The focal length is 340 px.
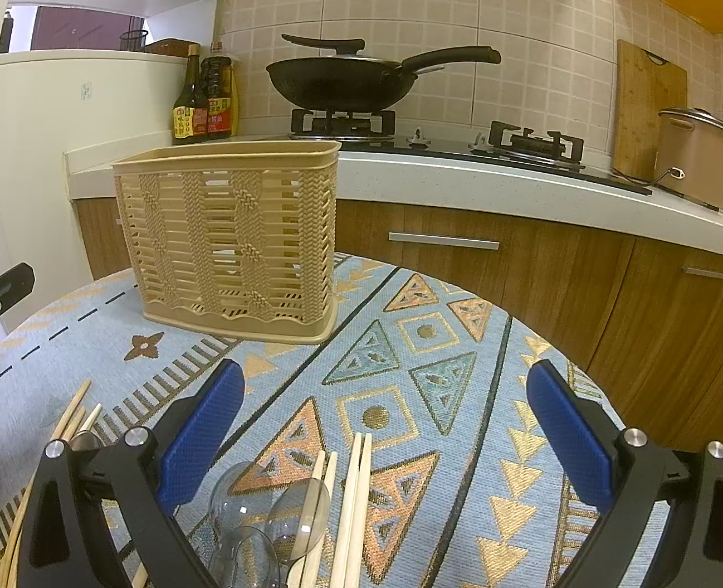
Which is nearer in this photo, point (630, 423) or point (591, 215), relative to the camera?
point (591, 215)

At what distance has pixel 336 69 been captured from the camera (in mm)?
495

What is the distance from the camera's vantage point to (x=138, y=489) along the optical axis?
5.0 centimetres

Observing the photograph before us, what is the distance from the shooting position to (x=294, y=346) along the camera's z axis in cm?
26.5

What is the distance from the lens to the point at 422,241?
1.404ft

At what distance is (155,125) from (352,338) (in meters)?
0.807

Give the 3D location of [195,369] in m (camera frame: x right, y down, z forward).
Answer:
(-0.126, 0.058, 0.234)

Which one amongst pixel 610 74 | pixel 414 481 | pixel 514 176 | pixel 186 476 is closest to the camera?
pixel 186 476

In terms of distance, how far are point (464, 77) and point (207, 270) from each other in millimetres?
894

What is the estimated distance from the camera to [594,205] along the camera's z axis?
35.9 cm

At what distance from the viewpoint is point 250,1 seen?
0.731m

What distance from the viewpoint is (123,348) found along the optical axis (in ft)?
0.793

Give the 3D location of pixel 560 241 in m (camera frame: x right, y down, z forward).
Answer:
(0.269, -0.068, 0.405)

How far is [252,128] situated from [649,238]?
1055 mm

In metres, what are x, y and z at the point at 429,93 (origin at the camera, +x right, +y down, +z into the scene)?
(0.184, -0.558, 0.826)

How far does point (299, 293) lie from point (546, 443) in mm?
200

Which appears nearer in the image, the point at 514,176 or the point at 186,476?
the point at 186,476

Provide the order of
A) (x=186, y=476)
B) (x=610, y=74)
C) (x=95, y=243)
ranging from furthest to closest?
(x=610, y=74)
(x=95, y=243)
(x=186, y=476)

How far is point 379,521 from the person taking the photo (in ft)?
0.480

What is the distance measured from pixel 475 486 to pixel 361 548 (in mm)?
72

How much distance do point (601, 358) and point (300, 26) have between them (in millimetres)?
1129

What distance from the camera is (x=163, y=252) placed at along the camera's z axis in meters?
0.239

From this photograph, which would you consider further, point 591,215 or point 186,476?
point 591,215
